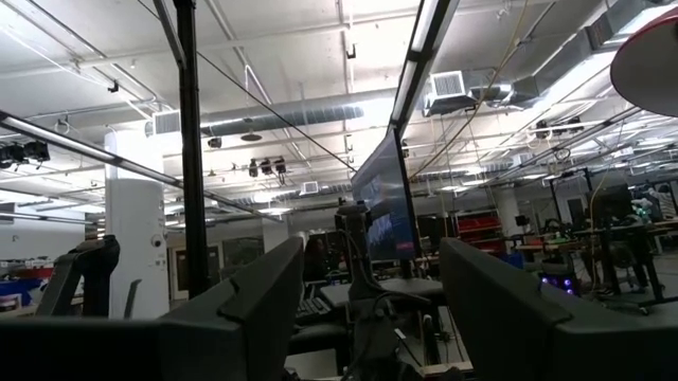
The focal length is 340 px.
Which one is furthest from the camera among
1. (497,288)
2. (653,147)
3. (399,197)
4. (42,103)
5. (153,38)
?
(653,147)

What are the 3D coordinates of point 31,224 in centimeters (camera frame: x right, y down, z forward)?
(-446.7, 47.3, 496.6)

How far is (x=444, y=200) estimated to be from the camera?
5292 millimetres

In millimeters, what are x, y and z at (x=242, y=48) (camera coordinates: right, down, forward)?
(-873, -1301, 3097)

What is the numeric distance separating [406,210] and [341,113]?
105.57 inches

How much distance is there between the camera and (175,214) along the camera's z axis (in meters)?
4.893

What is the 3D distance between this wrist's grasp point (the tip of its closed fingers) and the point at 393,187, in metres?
1.092

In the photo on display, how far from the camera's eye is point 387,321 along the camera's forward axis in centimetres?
51.7

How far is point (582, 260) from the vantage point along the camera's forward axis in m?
4.939

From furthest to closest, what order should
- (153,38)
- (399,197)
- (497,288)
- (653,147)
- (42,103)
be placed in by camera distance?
(653,147)
(42,103)
(153,38)
(399,197)
(497,288)

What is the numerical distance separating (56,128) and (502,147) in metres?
5.907

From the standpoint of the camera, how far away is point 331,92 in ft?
12.915

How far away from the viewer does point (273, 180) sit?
17.606 ft

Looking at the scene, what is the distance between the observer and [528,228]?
208.46 inches

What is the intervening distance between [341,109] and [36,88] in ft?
9.398

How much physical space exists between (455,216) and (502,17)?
2.871 m

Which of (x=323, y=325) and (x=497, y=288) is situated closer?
(x=497, y=288)

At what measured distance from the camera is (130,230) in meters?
3.675

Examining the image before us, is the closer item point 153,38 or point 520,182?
point 153,38

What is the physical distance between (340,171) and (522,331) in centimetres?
549.0

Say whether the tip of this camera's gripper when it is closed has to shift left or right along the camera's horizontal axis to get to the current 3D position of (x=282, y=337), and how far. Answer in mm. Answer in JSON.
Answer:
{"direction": "left", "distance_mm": 24}

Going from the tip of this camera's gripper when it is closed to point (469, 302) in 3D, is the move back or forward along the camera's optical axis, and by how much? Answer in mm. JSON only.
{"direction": "back", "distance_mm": 24}

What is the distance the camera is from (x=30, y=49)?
2.757m

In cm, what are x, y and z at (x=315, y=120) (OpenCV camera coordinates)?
(-25.1, -76.3, 364.7)

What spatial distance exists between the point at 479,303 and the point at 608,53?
4.481 metres

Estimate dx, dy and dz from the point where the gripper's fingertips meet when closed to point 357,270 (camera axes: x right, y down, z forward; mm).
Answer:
(23, 124, 520)

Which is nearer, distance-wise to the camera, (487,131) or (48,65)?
(48,65)
